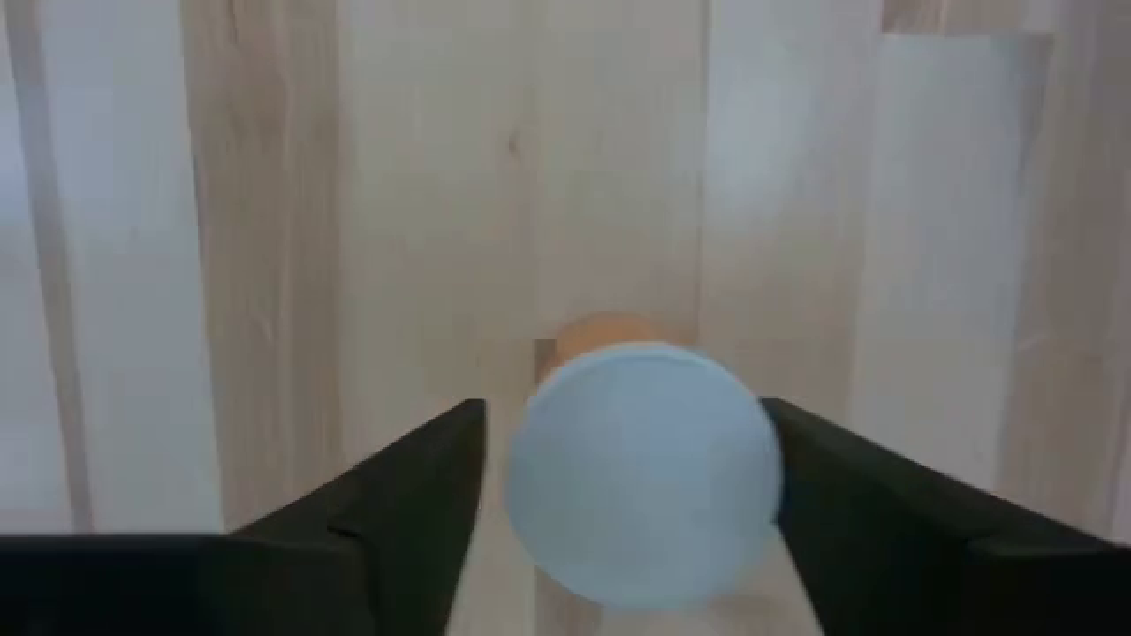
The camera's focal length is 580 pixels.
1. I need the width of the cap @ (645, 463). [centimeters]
4.4 centimeters
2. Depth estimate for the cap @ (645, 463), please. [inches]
Maybe 3.6 inches.
